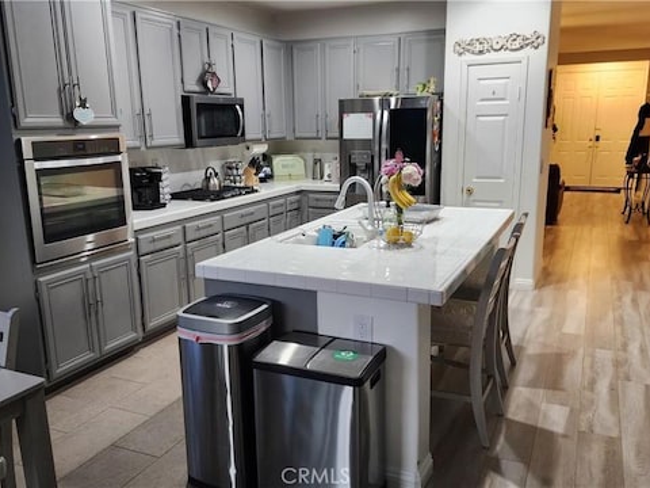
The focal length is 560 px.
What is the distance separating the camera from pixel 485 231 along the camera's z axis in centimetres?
305

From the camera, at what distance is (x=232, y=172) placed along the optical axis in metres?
5.24

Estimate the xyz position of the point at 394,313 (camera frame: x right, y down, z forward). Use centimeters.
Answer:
(26, 26, 212)

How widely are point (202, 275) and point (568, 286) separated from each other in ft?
12.2

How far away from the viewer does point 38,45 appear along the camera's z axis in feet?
9.27

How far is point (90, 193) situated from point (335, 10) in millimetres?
3349

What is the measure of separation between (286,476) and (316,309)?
2.09 feet

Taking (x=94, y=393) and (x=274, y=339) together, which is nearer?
(x=274, y=339)

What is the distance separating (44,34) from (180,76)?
1495 mm

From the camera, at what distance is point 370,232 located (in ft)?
10.1

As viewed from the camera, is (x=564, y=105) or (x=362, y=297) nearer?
(x=362, y=297)

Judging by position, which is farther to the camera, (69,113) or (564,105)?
(564,105)

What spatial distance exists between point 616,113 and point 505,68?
7651mm

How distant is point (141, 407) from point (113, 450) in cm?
41

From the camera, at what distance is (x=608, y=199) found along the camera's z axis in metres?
10.0

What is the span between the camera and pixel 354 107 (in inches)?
196

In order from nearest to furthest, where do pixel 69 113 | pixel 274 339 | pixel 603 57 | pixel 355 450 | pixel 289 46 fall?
pixel 355 450 < pixel 274 339 < pixel 69 113 < pixel 289 46 < pixel 603 57

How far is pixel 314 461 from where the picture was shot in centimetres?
204

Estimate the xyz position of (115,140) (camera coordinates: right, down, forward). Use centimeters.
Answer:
(-122, -60, 327)

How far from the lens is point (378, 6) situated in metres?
5.33

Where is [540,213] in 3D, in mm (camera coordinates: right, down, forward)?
(1874, -264, 4883)

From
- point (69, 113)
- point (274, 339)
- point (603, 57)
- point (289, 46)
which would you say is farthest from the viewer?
point (603, 57)

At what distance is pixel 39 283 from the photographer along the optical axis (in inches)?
115
